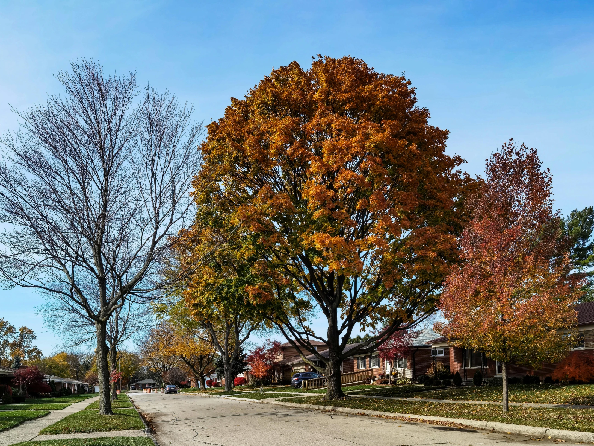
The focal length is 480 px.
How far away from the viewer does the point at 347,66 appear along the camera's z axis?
22.6 m

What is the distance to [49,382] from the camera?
71.7 m

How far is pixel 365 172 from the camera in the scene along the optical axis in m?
21.4

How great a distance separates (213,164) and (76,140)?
642cm

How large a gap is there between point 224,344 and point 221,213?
29155 mm

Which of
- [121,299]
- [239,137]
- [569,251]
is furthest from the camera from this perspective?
[569,251]

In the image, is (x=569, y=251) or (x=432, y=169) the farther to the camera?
(x=569, y=251)

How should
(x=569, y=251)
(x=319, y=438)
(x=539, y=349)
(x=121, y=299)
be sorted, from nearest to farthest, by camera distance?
1. (x=319, y=438)
2. (x=539, y=349)
3. (x=121, y=299)
4. (x=569, y=251)

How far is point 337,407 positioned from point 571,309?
1043 centimetres

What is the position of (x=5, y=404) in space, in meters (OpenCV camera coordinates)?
(-22.61, 14.08, 37.54)

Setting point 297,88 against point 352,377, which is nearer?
point 297,88

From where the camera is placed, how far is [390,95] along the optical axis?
22.2 metres

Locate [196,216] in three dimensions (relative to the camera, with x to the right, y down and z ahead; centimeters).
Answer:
(-437, -30, 2096)

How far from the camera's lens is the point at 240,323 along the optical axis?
46.0m

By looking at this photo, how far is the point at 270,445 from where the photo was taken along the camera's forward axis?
37.8ft

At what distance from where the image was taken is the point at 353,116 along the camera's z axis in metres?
22.7

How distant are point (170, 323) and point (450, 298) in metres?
34.7

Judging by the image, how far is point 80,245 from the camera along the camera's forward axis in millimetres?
18288

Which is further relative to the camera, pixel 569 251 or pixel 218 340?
pixel 218 340

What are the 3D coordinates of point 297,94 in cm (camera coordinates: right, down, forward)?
(4, -607, 2292)

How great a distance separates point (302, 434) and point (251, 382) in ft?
187

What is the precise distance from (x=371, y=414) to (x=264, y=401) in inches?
514

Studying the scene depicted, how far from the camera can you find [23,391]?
52218mm
